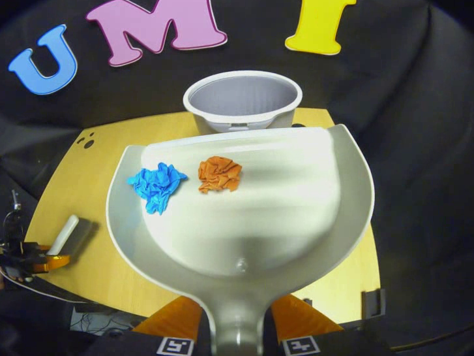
The orange scrap measures 34 mm across.
Between the dustpan located at (238, 246) and the orange scrap located at (218, 171), the distance is 70 mm.
The dustpan is at a depth of 150 mm.
